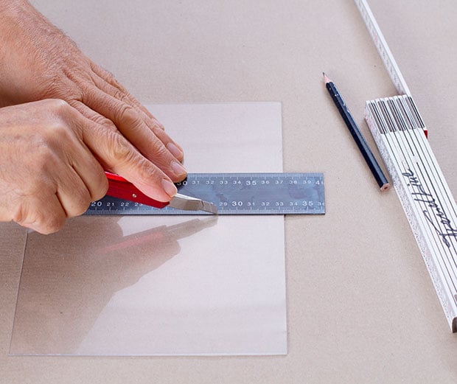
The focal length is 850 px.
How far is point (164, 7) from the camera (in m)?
0.721
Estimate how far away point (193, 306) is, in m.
0.579
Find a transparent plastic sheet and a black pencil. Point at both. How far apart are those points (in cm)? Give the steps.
Transparent plastic sheet: pixel (167, 262), depth ≈ 59.7 cm
Black pencil: pixel (356, 134), depth ≈ 63.9 cm
Difference in the image plane ≈ 16.7 cm
Depth difference = 63.9 - 59.7 = 4.2 cm
Total distance = sqrt(difference in the image plane^2 + depth difference^2) = sqrt(16.7^2 + 4.2^2) = 17.2 cm
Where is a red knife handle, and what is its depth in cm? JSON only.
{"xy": [129, 192], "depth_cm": 59.7}
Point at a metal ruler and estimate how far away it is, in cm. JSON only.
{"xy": [236, 195], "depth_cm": 62.0}
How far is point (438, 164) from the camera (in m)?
0.619
